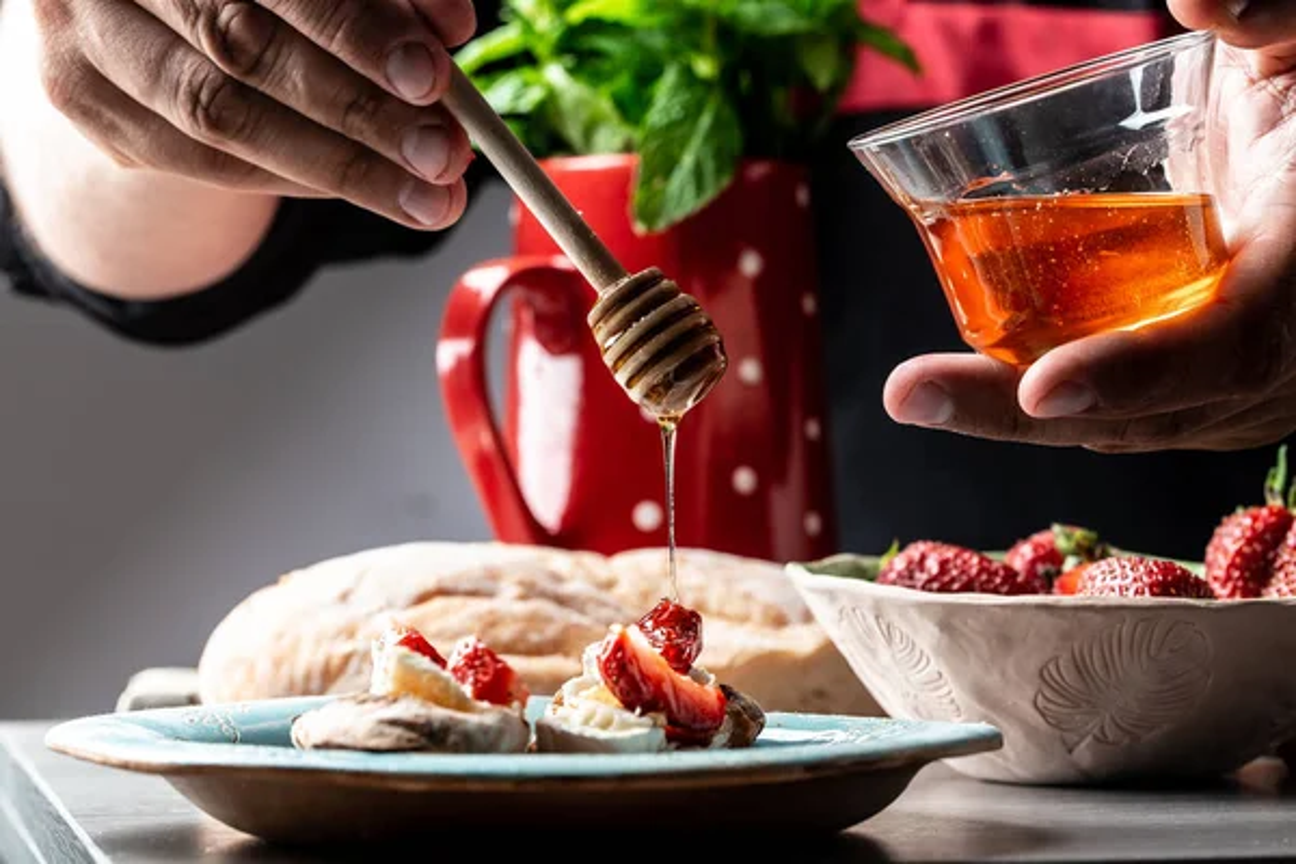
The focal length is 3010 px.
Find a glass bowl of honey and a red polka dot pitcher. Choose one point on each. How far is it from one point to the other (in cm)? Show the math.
Glass bowl of honey: at (1065, 197), depth: about 74.1 cm
Red polka dot pitcher: at (597, 424), depth: about 110.9 cm
Difference in the image plane: about 13.4 cm
Depth difference = 110.9 - 74.1 = 36.8 cm
Straight-line distance = sqrt(difference in the image plane^2 + depth difference^2) = sqrt(13.4^2 + 36.8^2) = 39.2 cm
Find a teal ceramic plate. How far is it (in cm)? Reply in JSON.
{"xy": [525, 783], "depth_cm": 63.3}
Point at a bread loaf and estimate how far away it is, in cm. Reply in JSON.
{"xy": [523, 621], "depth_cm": 91.5}
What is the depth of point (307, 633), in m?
0.91
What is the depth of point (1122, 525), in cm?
121.2
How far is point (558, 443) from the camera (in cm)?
111.5
